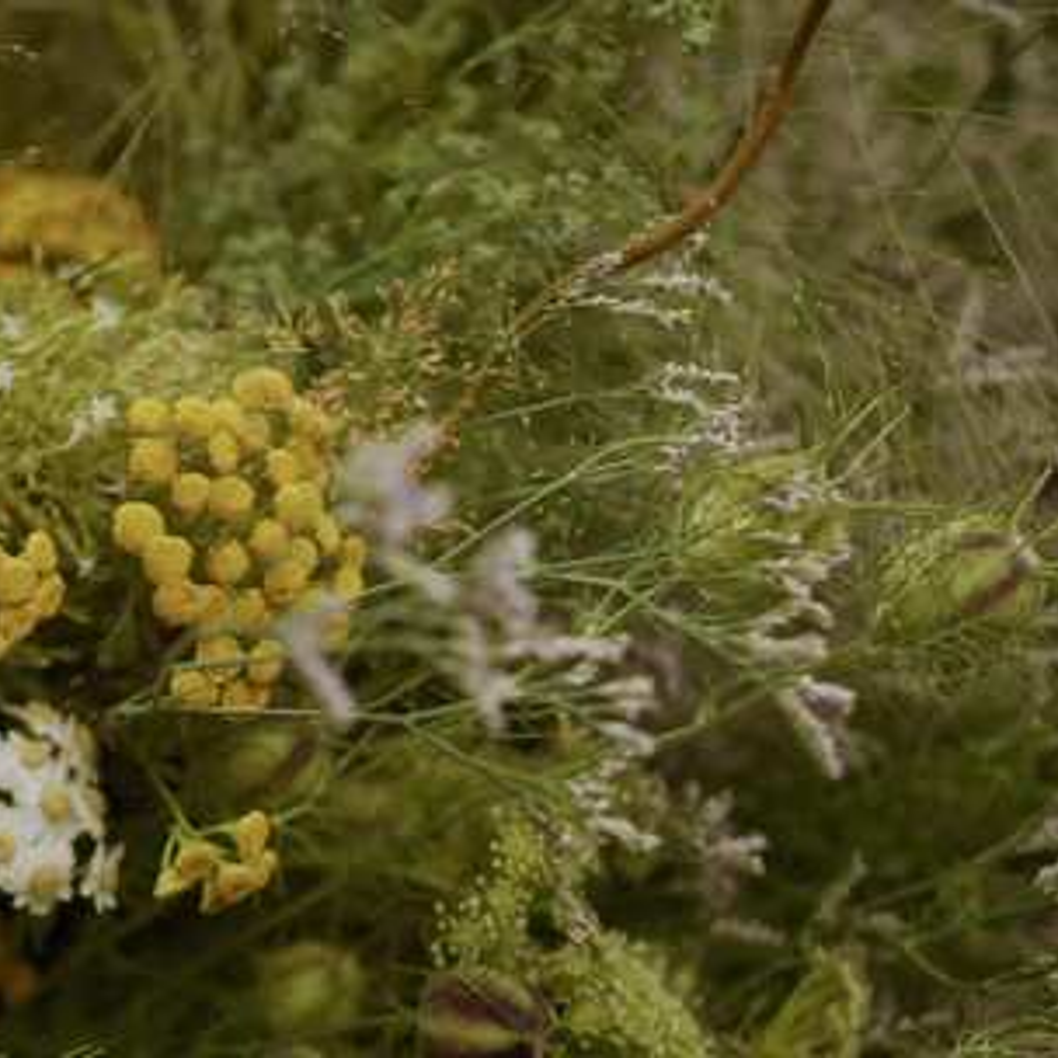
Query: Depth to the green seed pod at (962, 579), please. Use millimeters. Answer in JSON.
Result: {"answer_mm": 535}
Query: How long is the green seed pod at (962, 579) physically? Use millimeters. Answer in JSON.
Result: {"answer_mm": 29}
